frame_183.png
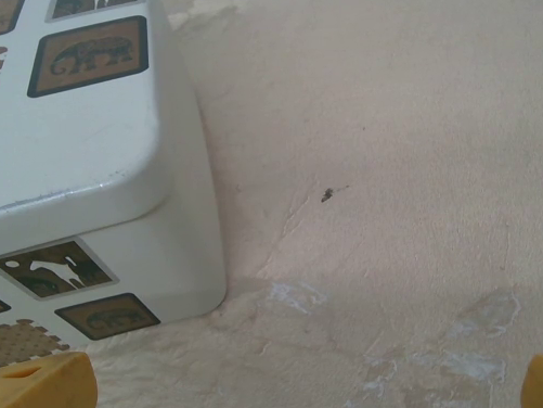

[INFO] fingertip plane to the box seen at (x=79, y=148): 4.4 centimetres
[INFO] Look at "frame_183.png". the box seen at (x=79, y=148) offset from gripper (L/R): left 6.3 centimetres
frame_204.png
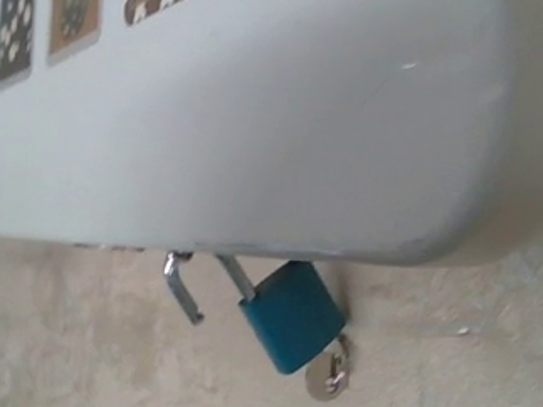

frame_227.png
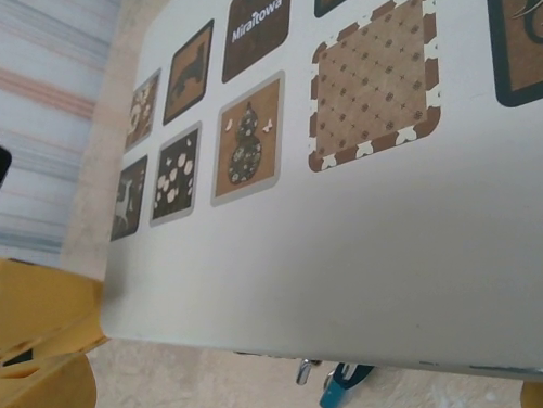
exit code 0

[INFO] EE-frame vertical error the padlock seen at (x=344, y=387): down 8.3 centimetres
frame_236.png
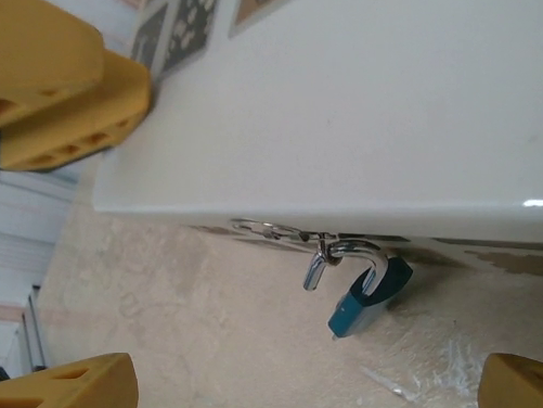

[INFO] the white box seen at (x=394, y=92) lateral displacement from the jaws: right 1.2 centimetres
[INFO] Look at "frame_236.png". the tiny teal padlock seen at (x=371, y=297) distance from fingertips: 4.5 centimetres
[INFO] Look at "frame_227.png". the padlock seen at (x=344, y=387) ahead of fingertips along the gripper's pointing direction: 7.0 centimetres
